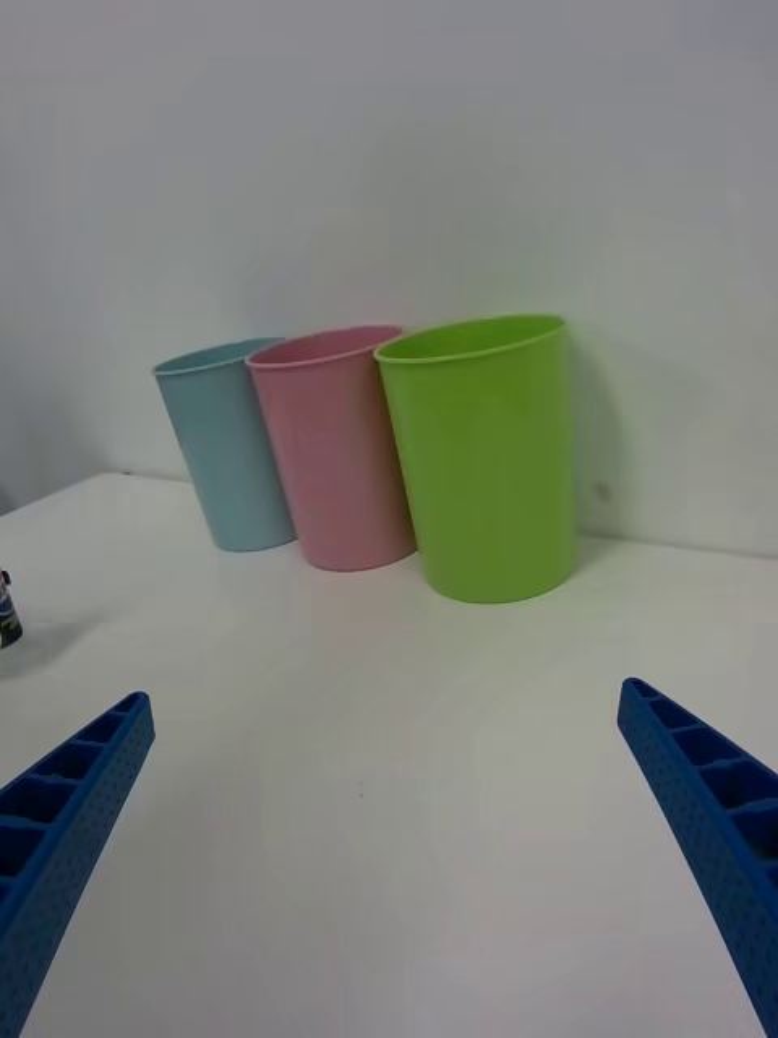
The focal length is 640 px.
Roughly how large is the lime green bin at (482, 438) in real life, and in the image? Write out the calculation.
Real size ≈ 24.9 cm
Opposite edges: (467, 323), (515, 598)
Size in pixels = √((515 - 467)² + (598 - 323)²) = 279 px
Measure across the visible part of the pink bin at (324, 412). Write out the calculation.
Real size ≈ 25.0 cm
Opposite edges: (322, 334), (359, 567)
Size in pixels = √((359 - 322)² + (567 - 334)²) = 236 px
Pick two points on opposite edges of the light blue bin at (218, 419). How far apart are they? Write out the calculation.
Real size ≈ 24.9 cm
Opposite edges: (215, 347), (240, 550)
Size in pixels = √((240 - 215)² + (550 - 347)²) = 205 px
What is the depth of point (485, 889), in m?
0.333
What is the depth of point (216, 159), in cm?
66.2
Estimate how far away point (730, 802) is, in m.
0.114
